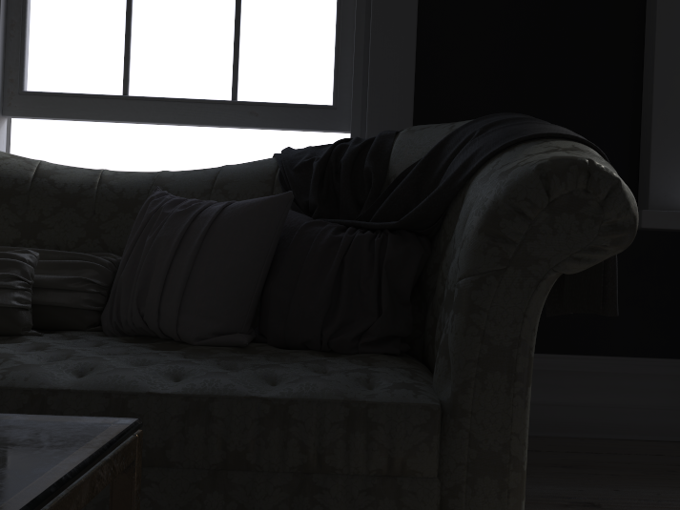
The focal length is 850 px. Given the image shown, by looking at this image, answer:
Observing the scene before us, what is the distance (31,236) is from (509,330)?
1659 millimetres

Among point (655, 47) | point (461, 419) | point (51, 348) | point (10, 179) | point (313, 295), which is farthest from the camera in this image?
point (655, 47)

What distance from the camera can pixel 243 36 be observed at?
11.1ft

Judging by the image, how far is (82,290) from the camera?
252cm

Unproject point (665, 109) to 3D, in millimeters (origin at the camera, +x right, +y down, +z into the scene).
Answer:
(1266, -568, 3215)

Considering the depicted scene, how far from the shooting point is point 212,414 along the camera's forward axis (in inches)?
69.1

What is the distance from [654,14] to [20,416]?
10.0 feet

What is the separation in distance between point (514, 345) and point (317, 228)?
869 mm

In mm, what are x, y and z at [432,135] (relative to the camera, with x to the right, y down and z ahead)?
(277, -356, 2511)

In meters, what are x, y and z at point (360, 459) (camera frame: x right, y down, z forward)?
(0.04, 0.42, 1.74)

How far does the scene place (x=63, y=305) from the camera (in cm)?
249

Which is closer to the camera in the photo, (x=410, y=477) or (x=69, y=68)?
(x=410, y=477)

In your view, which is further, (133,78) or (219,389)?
(133,78)

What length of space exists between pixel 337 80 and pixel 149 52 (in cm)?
75

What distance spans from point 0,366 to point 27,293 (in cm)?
52

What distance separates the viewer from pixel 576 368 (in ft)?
11.0

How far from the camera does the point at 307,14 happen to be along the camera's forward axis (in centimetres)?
337

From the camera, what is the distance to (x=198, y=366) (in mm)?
1932

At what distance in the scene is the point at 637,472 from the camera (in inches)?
112

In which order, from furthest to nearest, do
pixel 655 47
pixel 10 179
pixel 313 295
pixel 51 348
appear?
1. pixel 655 47
2. pixel 10 179
3. pixel 313 295
4. pixel 51 348

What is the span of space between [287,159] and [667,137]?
152cm

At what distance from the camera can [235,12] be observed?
3369 millimetres

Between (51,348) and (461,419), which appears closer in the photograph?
(461,419)
